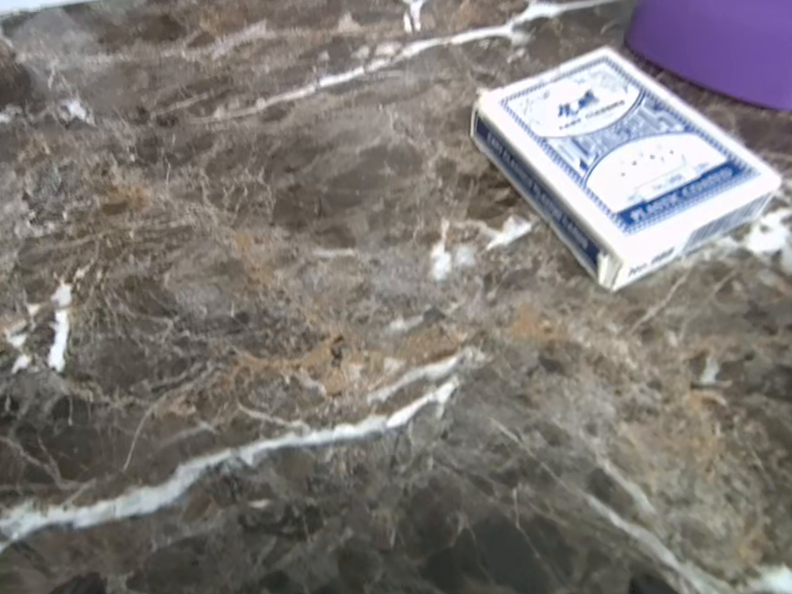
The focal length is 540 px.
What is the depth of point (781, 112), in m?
0.224
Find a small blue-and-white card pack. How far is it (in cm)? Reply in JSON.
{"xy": [630, 173], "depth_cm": 18.9}
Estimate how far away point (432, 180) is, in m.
0.227
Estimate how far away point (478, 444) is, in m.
0.163
